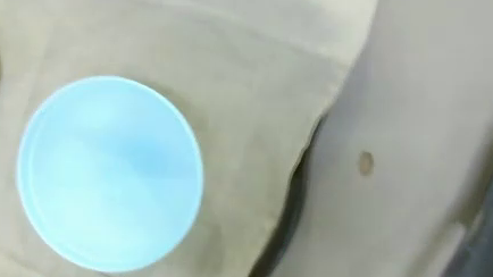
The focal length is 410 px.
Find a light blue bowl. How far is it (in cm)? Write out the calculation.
Location: (110, 171)
Endpoints: (110, 76), (110, 271)
Size in the image = 271 - 76 = 195 px
Actual size: about 11.3 cm
Depth = focal length * actual size / size in the image = 410 * 11.3 / 195 = 23.8 cm
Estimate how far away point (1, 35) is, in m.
0.28
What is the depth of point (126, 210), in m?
0.23
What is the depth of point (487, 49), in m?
0.24
